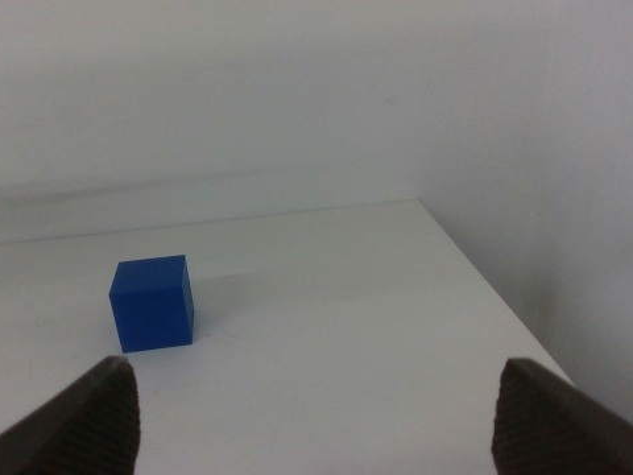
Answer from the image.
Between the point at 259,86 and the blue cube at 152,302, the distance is 27.9 centimetres.
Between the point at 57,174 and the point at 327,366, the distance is 37.9 centimetres.
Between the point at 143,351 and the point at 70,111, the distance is 28.7 centimetres.
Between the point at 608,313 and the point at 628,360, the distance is 4.7 centimetres.
